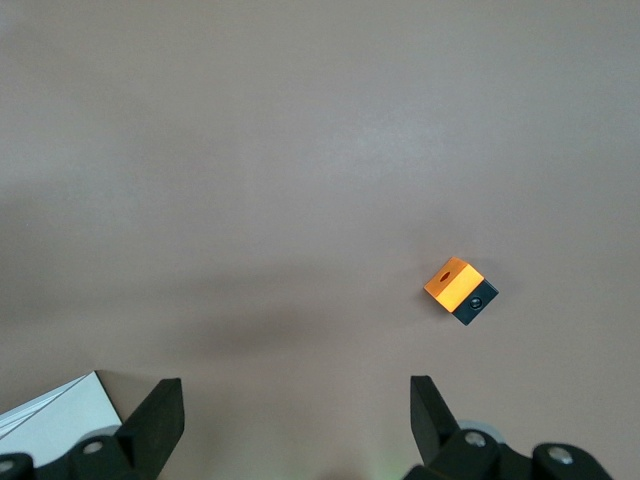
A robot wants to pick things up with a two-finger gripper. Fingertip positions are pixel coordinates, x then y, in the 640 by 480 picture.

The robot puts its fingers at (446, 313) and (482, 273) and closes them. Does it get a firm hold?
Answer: Yes

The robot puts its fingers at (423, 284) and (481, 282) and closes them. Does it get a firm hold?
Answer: No

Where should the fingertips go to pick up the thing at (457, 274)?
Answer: [[444, 314], [481, 269]]

